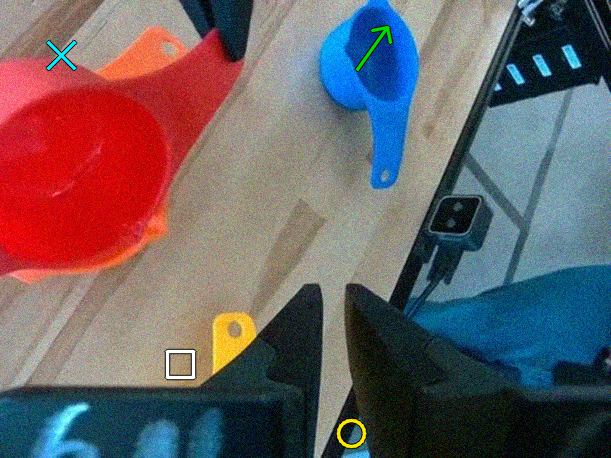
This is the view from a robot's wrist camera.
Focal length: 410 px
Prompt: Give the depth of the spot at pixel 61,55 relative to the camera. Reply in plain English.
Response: 235 mm.

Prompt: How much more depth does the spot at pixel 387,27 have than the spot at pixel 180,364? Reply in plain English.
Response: Roughly 55 mm.

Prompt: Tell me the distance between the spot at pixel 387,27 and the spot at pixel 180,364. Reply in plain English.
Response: ~297 mm

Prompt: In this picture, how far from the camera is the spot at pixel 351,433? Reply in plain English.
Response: 356 mm from the camera.

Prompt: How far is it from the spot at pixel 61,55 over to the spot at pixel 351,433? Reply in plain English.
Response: That's roughly 354 mm.

